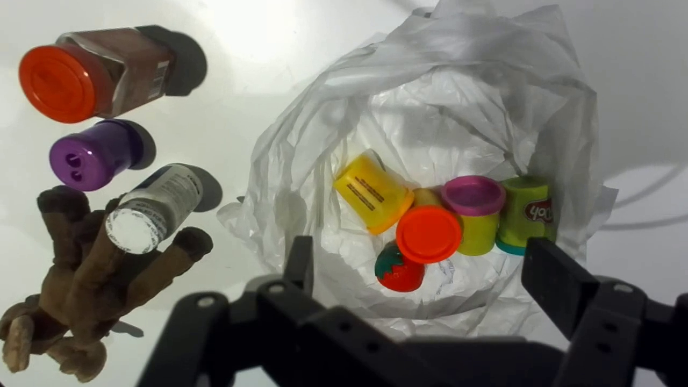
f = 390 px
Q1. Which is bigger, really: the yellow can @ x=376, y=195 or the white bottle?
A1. the white bottle

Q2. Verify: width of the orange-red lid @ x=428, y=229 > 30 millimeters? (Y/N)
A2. Y

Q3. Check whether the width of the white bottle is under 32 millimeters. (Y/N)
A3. N

